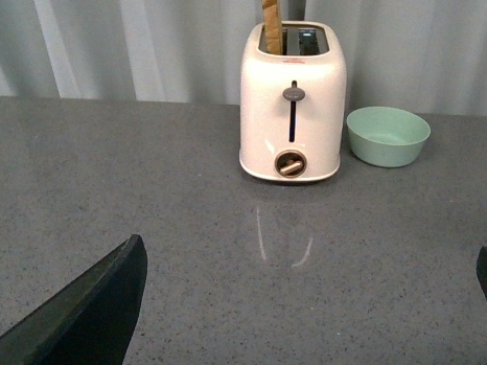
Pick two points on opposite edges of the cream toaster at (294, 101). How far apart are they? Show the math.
Physical size: about 12.3 cm
Edge pixels: (241, 99), (344, 104)
Size in the image = sqrt((344 - 241)^2 + (104 - 99)^2) = 103 px
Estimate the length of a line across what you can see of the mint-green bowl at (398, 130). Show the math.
Physical size: about 11.4 cm
Edge pixels: (349, 137), (427, 137)
Size in the image = 427 - 349 = 78 px
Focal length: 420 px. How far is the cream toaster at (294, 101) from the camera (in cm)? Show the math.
Distance from the camera = focal length * physical size / size in the image = 420 * 12.3 / 103 = 50.2 cm
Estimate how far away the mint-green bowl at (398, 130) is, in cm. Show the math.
Distance from the camera = focal length * physical size / size in the image = 420 * 11.4 / 78 = 61.4 cm
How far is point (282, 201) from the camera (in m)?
0.523
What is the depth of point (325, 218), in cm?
49.6
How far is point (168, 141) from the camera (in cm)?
65.7
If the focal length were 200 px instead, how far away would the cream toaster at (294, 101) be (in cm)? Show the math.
Distance from the camera = focal length * physical size / size in the image = 200 * 12.3 / 103 = 23.9 cm
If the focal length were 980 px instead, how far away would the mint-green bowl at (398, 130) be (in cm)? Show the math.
Distance from the camera = focal length * physical size / size in the image = 980 * 11.4 / 78 = 143.2 cm
